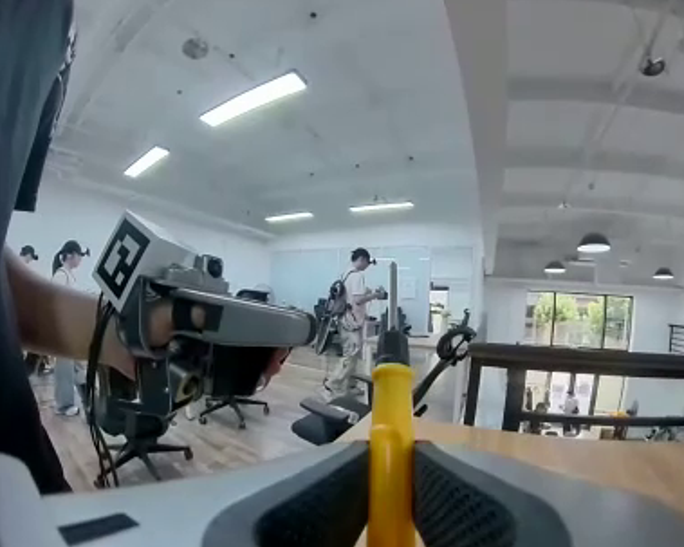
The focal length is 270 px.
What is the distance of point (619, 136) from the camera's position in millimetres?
2314

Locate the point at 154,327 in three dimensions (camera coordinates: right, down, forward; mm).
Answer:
(-143, 37, 189)

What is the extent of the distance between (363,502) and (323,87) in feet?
12.551

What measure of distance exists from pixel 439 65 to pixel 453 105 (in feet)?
2.141

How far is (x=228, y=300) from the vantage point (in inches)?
7.12

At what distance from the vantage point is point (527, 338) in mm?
5149

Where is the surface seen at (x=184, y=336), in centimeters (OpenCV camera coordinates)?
(-11.9, 4.4, 19.2)

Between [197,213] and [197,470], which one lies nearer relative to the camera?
[197,470]

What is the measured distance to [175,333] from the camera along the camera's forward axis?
0.618 feet

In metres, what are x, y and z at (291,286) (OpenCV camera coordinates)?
(-1.208, 0.292, 6.536)

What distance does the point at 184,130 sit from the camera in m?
3.877

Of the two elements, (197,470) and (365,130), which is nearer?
(197,470)

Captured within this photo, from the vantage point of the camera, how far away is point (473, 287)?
16.713 ft

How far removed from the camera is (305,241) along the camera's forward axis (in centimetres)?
671.9

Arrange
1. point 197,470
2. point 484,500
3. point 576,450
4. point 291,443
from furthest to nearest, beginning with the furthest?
point 291,443 > point 197,470 > point 576,450 > point 484,500

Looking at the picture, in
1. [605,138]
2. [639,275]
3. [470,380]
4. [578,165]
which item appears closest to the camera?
[470,380]

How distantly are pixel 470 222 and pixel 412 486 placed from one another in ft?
18.932

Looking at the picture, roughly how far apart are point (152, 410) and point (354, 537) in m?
0.196

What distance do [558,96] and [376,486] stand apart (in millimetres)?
3868

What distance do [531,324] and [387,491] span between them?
6.697 meters

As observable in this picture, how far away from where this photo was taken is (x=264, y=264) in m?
6.780

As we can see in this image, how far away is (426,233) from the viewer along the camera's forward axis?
565.5 centimetres

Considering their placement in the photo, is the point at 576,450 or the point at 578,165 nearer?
the point at 576,450
